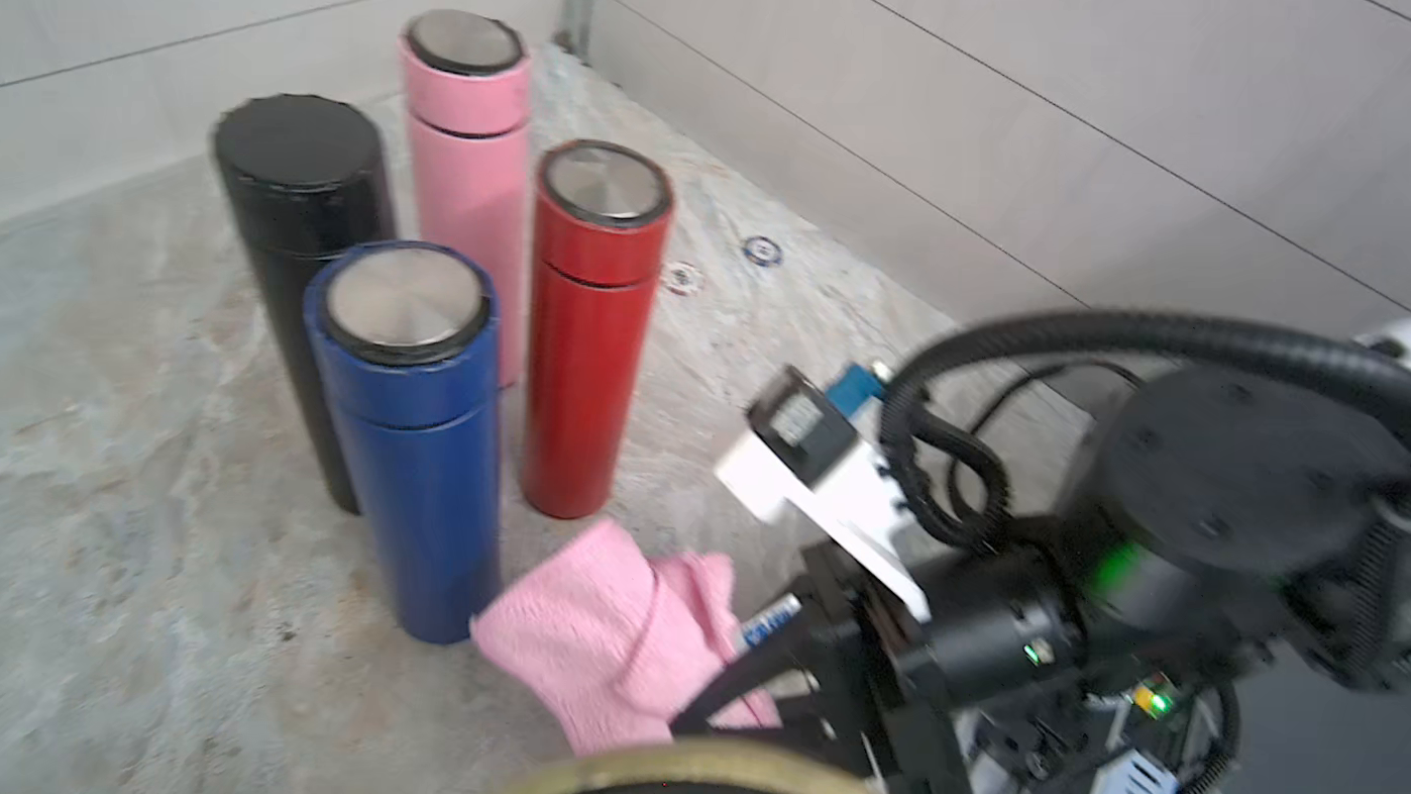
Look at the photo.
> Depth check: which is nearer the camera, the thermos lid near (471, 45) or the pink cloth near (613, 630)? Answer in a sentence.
Weighing the thermos lid near (471, 45) against the pink cloth near (613, 630) for camera distance, the nearer is the pink cloth.
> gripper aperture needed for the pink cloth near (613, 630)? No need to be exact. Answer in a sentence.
The real width of the pink cloth near (613, 630) is roughly 9 centimetres.
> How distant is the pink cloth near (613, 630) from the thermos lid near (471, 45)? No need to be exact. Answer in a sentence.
The direct distance between the thermos lid near (471, 45) and the pink cloth near (613, 630) works out to 27 centimetres.
